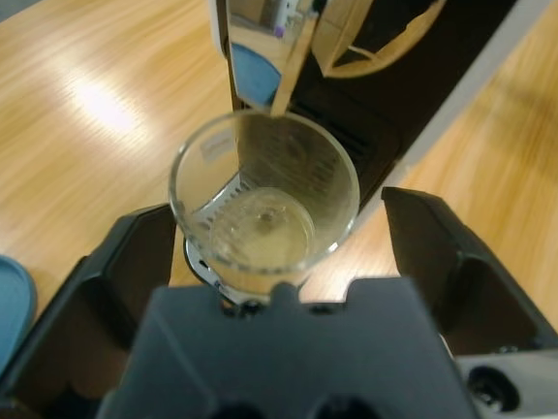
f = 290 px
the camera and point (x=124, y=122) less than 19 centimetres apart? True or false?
false

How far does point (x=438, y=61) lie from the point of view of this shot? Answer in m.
0.080 metres

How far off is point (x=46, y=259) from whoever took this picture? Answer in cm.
19.1 centimetres

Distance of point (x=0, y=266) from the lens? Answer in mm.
182 millimetres

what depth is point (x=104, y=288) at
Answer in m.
0.073 metres

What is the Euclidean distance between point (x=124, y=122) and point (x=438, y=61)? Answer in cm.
24.5 centimetres

